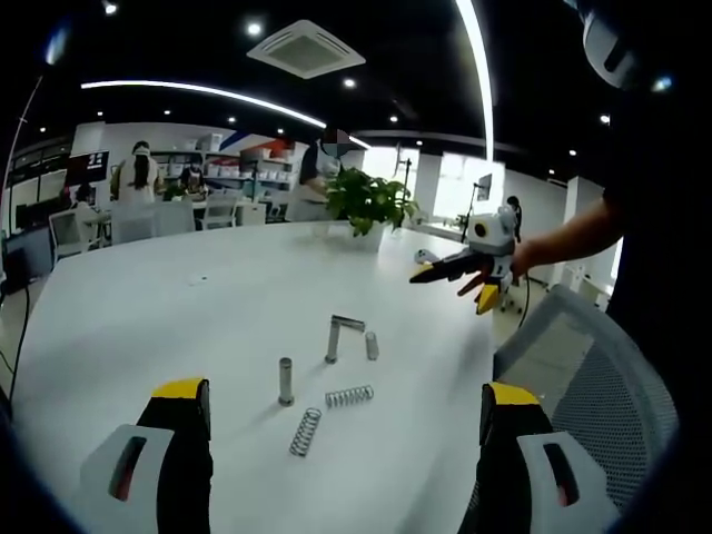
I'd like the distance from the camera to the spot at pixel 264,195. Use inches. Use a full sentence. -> The z-distance from the camera to the spot at pixel 264,195 is 168.6 in.
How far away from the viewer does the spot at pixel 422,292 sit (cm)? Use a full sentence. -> Relative to the camera, the spot at pixel 422,292 sits at a depth of 58.3 cm.
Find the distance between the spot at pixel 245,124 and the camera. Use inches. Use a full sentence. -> The distance between the lens and the spot at pixel 245,124 is 158.4 in.
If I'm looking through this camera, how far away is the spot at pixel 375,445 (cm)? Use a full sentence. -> In camera coordinates, the spot at pixel 375,445 has a depth of 17.7 cm.
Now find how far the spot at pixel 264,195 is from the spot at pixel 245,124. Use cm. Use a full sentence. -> In the real scene, the spot at pixel 245,124 and the spot at pixel 264,195 are separated by 186.8 cm, point to point.
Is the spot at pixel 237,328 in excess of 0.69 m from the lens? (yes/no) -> no
